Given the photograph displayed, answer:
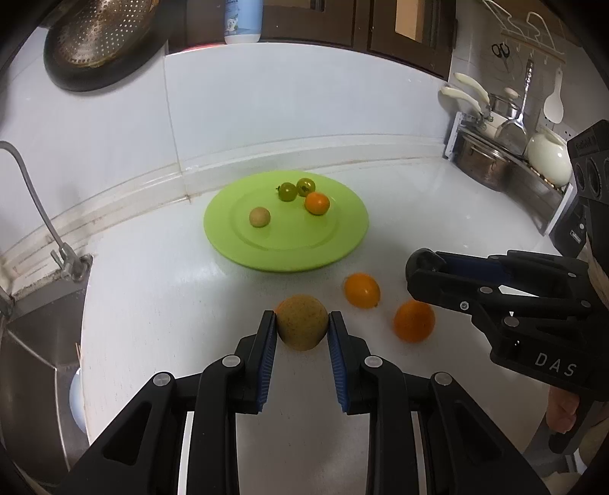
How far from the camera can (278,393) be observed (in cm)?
16.4

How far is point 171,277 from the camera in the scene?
0.239 m

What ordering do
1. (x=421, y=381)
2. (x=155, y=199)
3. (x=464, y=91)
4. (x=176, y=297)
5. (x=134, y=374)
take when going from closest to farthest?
(x=421, y=381) → (x=134, y=374) → (x=176, y=297) → (x=155, y=199) → (x=464, y=91)

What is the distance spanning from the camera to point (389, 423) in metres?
0.050

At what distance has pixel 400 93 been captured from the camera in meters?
0.395

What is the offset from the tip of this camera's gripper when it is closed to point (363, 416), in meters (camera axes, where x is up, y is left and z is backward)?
(-0.092, -0.050, -0.021)

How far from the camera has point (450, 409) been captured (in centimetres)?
4.9

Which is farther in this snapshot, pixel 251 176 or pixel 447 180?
pixel 447 180

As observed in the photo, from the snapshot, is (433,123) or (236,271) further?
(433,123)

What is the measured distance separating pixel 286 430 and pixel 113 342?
0.194 metres

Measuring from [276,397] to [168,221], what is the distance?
288mm

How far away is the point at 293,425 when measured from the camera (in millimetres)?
146

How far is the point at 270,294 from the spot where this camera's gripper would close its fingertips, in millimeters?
106

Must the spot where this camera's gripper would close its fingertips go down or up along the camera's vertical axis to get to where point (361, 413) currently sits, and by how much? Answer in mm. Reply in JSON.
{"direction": "down", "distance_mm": 18}

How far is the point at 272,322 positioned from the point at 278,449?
116 millimetres

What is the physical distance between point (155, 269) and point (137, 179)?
174 millimetres

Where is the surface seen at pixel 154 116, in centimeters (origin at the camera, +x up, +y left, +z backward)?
(20.7, 21.7, -24.6)

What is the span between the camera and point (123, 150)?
0.252m

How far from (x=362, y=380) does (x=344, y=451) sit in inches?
4.77

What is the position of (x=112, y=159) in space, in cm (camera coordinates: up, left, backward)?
(15.3, 29.4, -24.9)

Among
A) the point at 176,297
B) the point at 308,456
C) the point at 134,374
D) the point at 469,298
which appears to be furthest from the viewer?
the point at 176,297

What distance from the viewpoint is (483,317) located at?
0.075 meters

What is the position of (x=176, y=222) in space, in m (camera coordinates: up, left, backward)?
(0.051, 0.186, -0.307)

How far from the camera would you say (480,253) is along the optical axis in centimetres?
29.1

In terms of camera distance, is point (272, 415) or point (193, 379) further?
point (272, 415)

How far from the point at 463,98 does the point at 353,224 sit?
0.529m

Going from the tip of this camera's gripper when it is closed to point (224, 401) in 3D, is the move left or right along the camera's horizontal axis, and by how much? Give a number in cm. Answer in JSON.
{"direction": "left", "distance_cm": 2.3}
